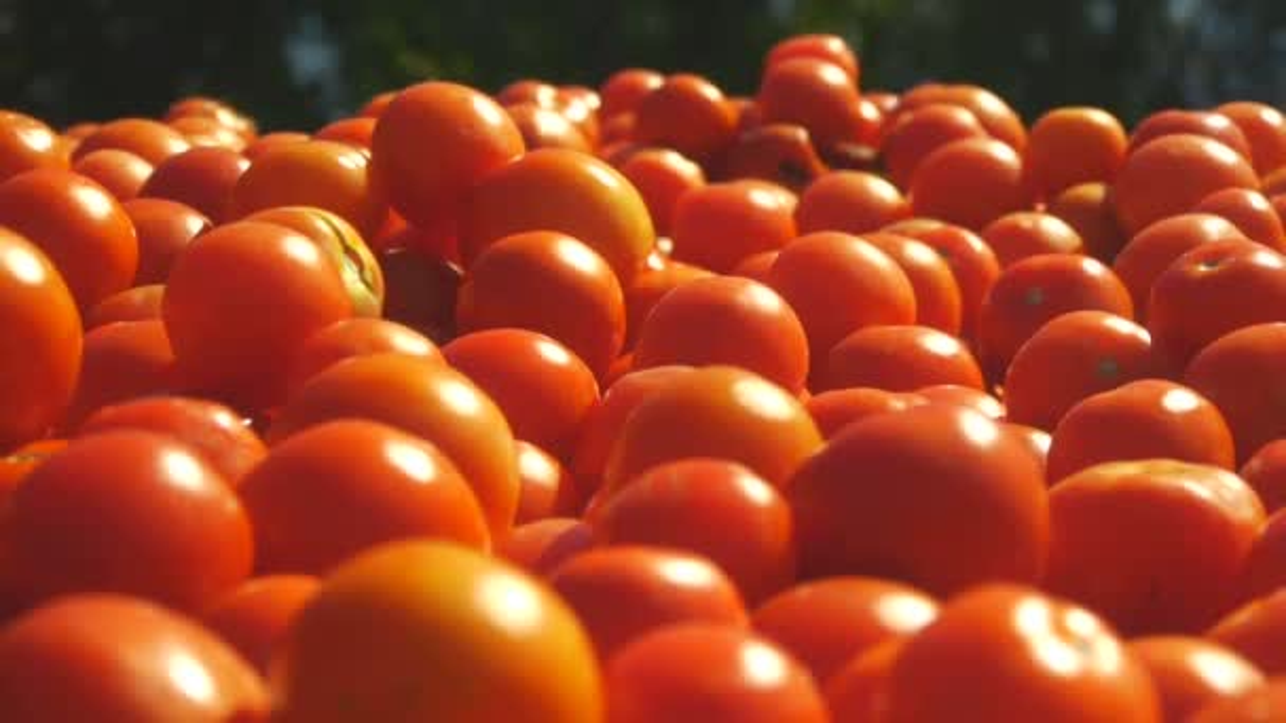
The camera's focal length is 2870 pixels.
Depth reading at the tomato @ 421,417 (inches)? Roughly 28 inches
